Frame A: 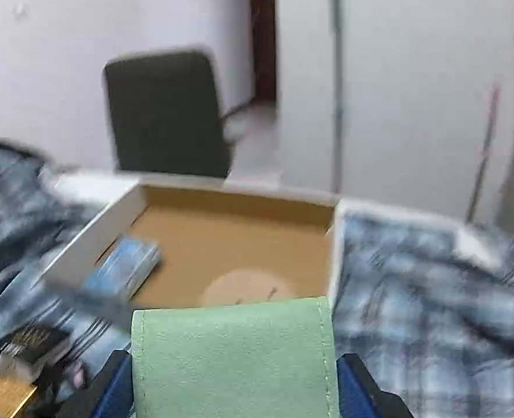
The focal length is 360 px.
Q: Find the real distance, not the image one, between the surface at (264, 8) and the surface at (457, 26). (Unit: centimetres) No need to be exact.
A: approximately 321 centimeters
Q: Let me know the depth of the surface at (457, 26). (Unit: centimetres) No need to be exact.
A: approximately 100 centimeters
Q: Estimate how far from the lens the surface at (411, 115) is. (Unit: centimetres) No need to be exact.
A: approximately 123 centimeters
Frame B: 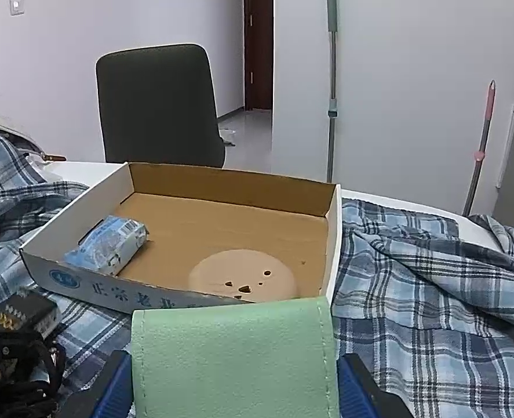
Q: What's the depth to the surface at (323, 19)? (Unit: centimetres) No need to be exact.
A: approximately 119 centimeters
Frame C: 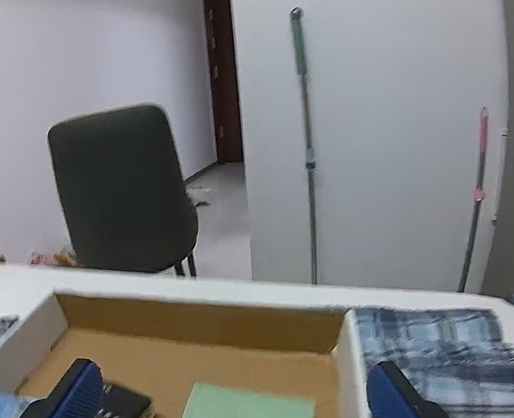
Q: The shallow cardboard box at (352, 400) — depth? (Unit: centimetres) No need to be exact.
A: approximately 17 centimeters
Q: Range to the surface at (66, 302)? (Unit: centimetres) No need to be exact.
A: approximately 26 centimeters
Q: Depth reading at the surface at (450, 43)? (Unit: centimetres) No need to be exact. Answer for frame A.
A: approximately 104 centimeters
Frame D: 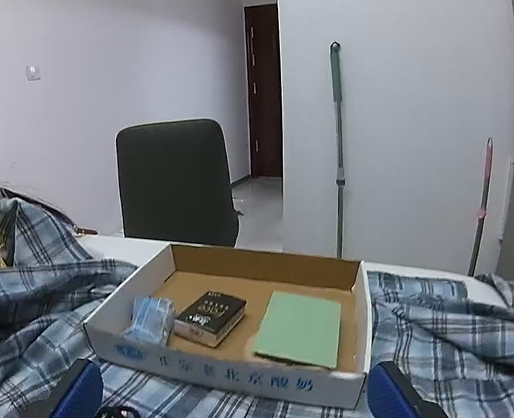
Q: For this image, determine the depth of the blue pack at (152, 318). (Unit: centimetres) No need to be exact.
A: approximately 30 centimeters
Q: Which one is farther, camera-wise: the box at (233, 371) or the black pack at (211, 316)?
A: the black pack
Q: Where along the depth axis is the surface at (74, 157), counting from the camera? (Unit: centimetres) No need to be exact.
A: approximately 192 centimeters
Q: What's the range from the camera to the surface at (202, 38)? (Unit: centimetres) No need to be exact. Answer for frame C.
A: approximately 375 centimeters
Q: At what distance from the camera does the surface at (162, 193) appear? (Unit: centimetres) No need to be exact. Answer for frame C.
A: approximately 101 centimeters
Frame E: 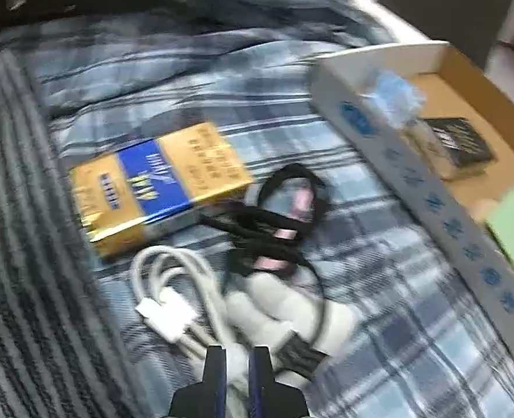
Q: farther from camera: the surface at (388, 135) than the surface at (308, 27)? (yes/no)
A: no
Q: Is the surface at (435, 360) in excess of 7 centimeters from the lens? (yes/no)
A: yes
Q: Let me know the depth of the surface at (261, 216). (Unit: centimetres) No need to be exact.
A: approximately 16 centimeters
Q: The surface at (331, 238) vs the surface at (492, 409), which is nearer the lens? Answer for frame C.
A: the surface at (492, 409)
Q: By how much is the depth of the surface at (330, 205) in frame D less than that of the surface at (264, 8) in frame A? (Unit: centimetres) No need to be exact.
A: 222 centimeters
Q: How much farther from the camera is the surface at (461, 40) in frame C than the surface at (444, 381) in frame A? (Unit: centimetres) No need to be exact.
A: 74 centimeters
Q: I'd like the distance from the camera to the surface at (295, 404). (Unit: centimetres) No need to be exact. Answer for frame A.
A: approximately 10 centimeters
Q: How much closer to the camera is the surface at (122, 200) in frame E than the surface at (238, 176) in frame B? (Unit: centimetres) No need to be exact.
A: 21 centimeters
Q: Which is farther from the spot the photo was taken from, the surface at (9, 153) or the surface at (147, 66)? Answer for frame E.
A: the surface at (147, 66)
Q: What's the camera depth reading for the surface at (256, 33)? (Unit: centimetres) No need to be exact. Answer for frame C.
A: approximately 116 centimeters
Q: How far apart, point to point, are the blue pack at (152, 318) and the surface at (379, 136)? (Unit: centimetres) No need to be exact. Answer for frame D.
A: approximately 122 centimeters
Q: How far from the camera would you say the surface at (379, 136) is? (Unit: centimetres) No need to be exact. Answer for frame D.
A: approximately 131 centimeters
